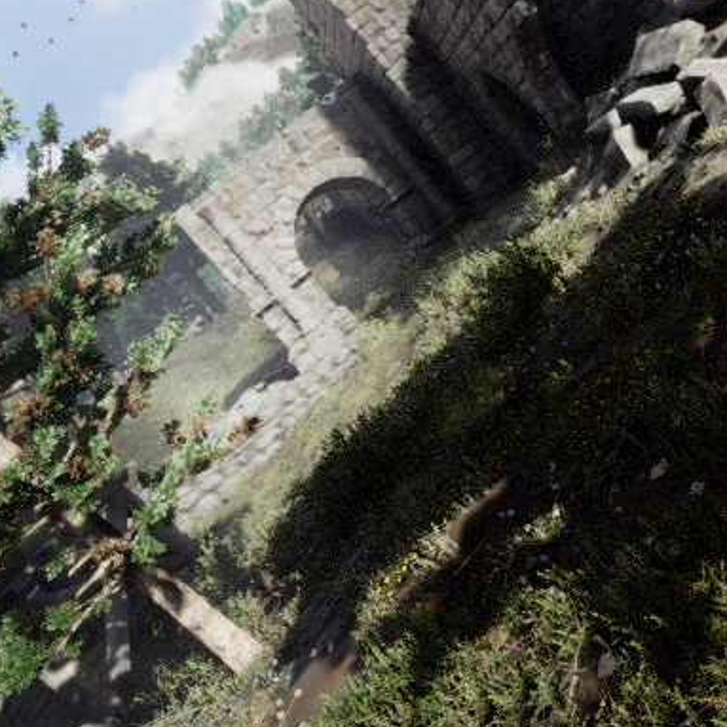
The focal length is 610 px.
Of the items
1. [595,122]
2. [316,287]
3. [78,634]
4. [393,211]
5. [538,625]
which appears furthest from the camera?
[393,211]

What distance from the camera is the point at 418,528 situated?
18.7 ft

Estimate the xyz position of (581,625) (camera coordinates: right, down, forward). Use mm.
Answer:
(1145, 1327, 3252)

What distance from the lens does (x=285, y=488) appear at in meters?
13.5

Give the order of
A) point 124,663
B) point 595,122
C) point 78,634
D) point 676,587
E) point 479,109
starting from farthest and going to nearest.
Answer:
1. point 479,109
2. point 124,663
3. point 595,122
4. point 78,634
5. point 676,587

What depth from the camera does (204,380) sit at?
1182 inches

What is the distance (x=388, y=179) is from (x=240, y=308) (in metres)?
23.6

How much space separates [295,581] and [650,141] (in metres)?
7.62

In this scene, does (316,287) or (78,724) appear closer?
(78,724)

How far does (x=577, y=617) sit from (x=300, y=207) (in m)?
17.8

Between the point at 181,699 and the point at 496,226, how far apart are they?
1073 cm

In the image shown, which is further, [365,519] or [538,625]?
[365,519]

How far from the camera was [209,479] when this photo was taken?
18286mm

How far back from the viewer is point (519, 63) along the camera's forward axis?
37.6ft

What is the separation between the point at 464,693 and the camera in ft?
11.5

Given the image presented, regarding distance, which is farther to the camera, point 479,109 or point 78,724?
point 479,109

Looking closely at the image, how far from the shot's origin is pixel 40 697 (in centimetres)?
1232

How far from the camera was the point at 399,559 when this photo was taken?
5218 millimetres

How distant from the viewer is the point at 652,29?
8394mm

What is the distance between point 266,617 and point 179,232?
41598 mm

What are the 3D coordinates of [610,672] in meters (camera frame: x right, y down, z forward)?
(1.17, 1.42, 2.95)

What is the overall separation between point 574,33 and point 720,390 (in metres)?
14.7

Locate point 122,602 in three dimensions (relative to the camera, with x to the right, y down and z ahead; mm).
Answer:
(-4071, 3999, 11765)
